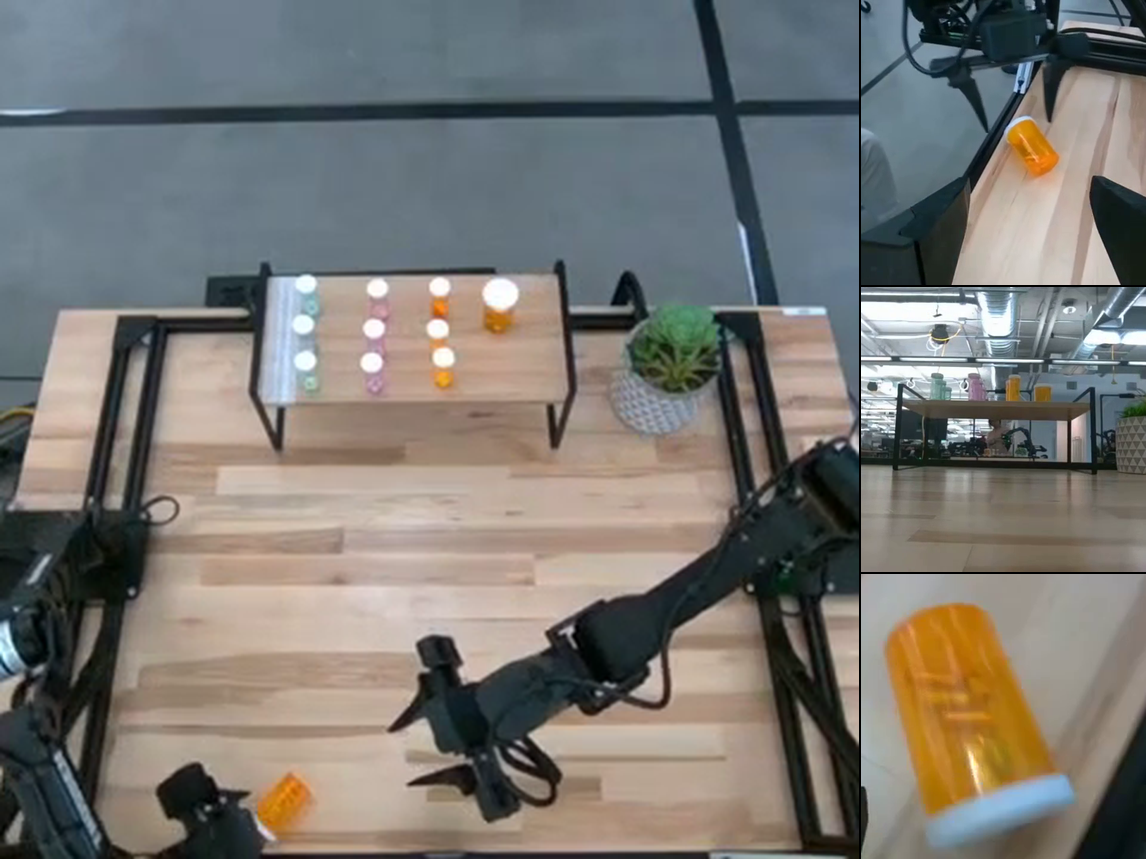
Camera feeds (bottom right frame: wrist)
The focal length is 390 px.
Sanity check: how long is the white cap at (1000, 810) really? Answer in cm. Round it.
4 centimeters
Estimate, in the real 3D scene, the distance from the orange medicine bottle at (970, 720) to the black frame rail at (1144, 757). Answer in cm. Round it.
8 centimeters
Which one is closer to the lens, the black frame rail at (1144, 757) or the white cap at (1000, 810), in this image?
the white cap
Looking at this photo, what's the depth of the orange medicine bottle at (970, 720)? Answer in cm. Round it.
11 centimeters
